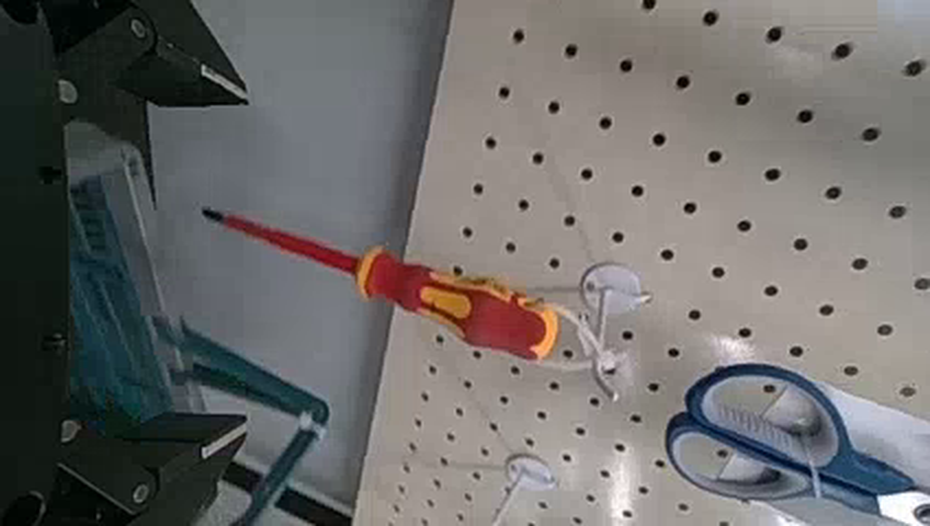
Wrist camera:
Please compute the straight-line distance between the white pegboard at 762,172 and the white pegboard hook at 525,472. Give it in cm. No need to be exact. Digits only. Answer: 26
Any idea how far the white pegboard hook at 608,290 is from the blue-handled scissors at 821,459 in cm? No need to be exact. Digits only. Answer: 13
